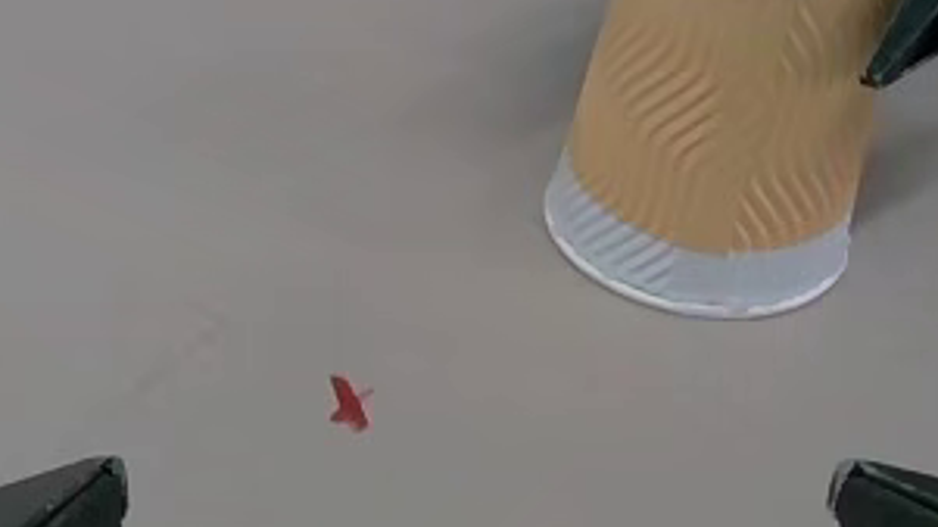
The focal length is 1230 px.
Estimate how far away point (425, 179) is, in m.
0.32
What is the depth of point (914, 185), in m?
0.32
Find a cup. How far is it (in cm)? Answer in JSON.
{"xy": [702, 188], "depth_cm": 28.0}
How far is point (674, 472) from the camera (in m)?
0.25
